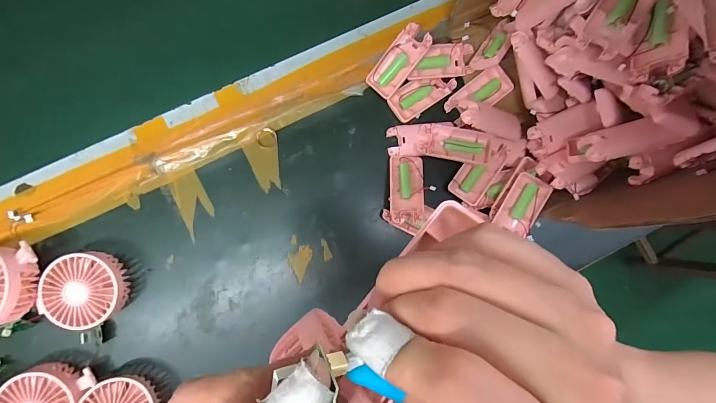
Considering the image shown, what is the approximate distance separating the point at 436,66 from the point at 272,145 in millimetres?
250

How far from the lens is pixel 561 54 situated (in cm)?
39.0

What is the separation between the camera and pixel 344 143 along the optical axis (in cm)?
50.1

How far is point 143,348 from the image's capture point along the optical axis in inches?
18.67

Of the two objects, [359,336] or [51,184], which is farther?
[51,184]

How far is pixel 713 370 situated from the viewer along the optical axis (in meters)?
0.206

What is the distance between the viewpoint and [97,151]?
44.9 cm

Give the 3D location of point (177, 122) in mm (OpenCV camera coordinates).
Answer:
(-229, -101, 458)

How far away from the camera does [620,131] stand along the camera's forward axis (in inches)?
15.04

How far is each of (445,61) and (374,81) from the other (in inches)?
4.00

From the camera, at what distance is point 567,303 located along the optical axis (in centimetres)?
11.8

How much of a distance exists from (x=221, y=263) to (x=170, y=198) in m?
0.109

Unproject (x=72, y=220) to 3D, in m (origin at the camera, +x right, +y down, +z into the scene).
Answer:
(-0.356, 0.023, 0.449)

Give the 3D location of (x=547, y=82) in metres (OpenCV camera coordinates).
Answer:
(0.233, -0.147, 0.443)

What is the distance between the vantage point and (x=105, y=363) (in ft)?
1.502

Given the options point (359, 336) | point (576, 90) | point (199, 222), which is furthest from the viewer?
point (199, 222)

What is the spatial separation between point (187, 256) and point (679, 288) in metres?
1.645

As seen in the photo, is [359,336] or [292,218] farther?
[292,218]

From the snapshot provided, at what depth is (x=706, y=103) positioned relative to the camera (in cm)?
40.0

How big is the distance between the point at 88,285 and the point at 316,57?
15.58 inches

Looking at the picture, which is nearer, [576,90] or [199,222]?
[576,90]

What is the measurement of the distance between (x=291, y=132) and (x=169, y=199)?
0.601 feet

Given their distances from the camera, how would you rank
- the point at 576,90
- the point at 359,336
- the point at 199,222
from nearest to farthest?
the point at 359,336 < the point at 576,90 < the point at 199,222
